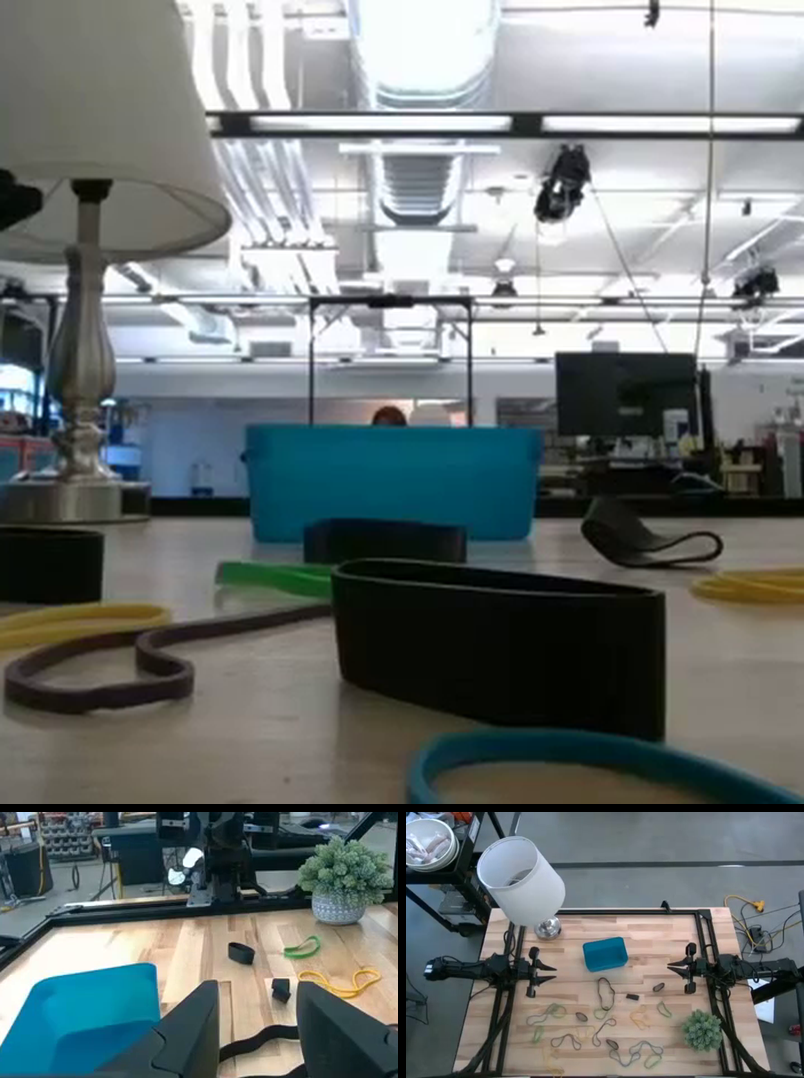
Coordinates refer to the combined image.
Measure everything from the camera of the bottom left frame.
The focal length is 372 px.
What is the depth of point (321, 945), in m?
0.444
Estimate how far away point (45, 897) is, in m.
3.079
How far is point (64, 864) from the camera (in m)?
3.674
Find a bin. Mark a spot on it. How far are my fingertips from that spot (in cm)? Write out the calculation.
Where the fingertips would meet: at (259, 997), depth: about 11.0 cm
Bin: at (79, 1027), depth: about 34.5 cm
Ahead = object depth - fingertip depth = 34.5 - 11.0 = 23.5 cm
Right of the fingertips: about -14.6 cm
Down from the fingertips: about 6.9 cm
Total distance = sqrt(ahead^2 + right^2 + down^2) = sqrt(23.5^2 + (-14.6)^2 + 6.9^2) = 28.5 cm
